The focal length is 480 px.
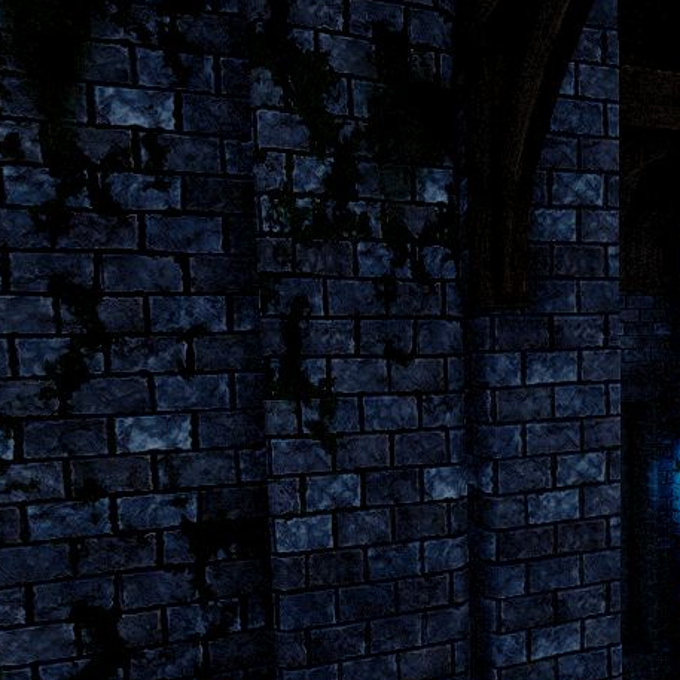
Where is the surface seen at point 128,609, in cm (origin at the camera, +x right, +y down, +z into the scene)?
(-103, 134, 232)

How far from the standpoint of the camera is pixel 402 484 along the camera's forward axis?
7.43ft

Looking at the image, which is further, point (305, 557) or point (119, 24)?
point (119, 24)

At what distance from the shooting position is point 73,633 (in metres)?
2.28

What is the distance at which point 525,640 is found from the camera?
2306 millimetres

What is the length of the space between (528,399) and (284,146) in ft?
5.58

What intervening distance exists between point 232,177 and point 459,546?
2.18 meters

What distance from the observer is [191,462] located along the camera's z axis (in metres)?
2.41

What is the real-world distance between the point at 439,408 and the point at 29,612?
85.6 inches

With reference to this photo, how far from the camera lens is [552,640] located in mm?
2327

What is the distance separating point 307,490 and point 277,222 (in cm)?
124

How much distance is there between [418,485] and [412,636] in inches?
30.1

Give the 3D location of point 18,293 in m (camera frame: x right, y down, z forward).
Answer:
(-1.45, -0.19, 2.36)

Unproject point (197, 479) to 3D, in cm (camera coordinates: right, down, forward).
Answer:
(-71, 72, 241)

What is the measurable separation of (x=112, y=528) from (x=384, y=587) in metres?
1.36

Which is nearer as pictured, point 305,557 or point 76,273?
point 305,557

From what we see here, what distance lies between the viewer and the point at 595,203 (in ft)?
8.26

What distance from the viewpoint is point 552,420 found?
240cm

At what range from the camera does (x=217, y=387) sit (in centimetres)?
245

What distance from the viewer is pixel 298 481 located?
2.19 metres
